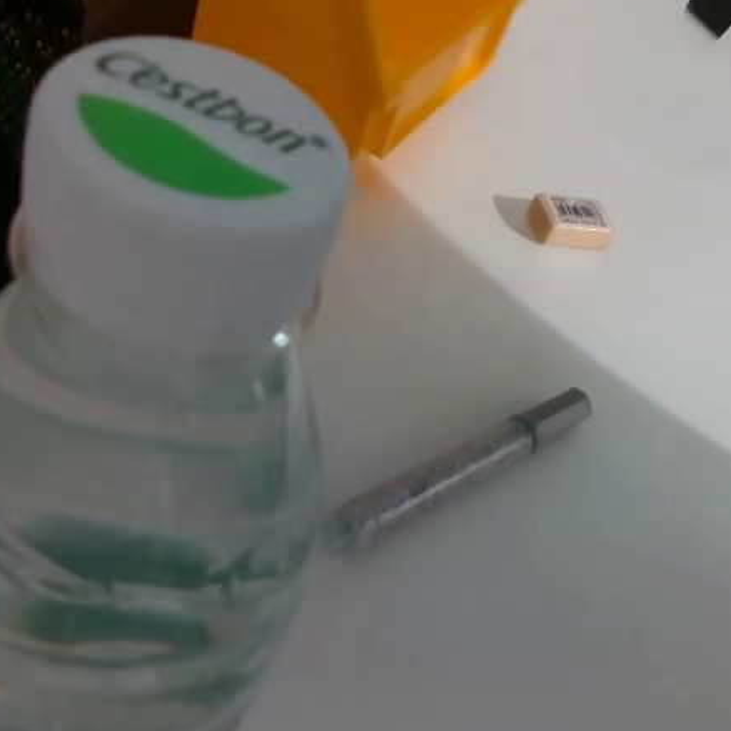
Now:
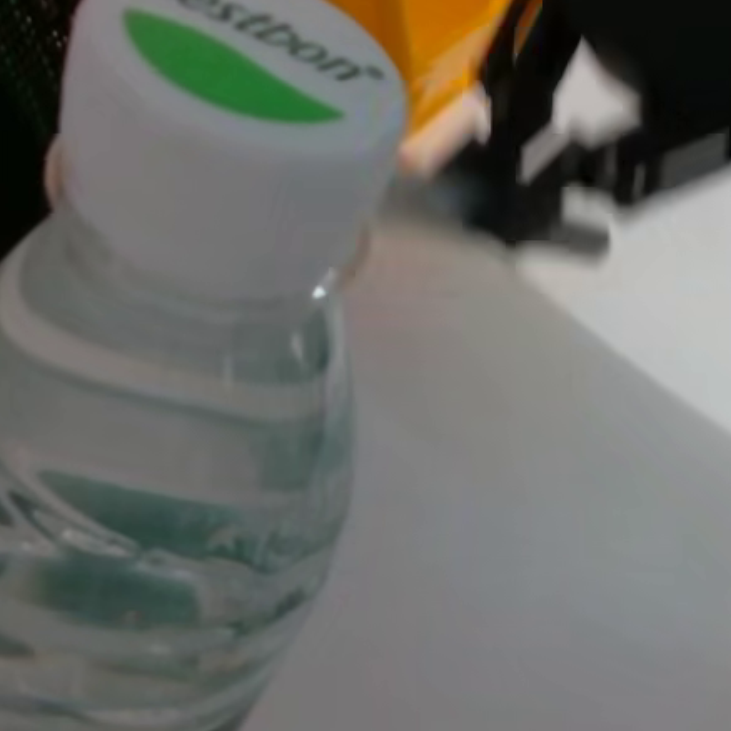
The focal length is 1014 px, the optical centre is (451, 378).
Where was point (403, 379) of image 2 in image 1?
[384, 394]
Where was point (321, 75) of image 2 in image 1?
[267, 148]
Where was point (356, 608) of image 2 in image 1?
[340, 623]
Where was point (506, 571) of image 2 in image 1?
[488, 581]
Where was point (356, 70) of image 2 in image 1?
[301, 141]
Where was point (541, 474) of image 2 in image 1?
[522, 484]
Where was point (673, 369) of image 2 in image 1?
[651, 375]
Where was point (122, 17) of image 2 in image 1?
[77, 102]
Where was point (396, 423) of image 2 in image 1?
[377, 438]
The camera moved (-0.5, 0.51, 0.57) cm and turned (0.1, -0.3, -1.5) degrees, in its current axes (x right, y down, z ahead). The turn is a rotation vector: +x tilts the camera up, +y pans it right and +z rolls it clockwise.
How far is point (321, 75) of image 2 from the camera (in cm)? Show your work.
Same point in image 1: (267, 148)
Lens distortion: small
With the camera's turn undone = (267, 148) rotated by (-0.1, 0.3, 1.5) degrees = (279, 145)
Parallax in y = 145 − 75 = 70 px
Pixels from centre = 145 − 378 = -233 px
Depth = (focal length × move down − pixels from centre × move ahead) / parallax = (1014 × 0.51 − (-233) × 0.57) / 70 = (517.14 − (-132.81)) / 70 = 649.95 / 70 = 9.3 cm
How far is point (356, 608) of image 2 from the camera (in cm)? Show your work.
Same point in image 1: (340, 623)
Lens distortion: small
With the camera's turn undone = (340, 623) rotated by (-0.1, 0.3, 1.5) degrees = (339, 622)
Parallax in x = 339 − 356 = -17 px
Pixels from centre = 339 − 451 = -112 px
Depth = (focal length × move right − pixels from centre × move ahead) / parallax = (1014 × (-0.5) − (-112) × 0.57) / (-17) = (-507 − (-63.84)) / (-17) = -443.16 / (-17) = 26.1 cm
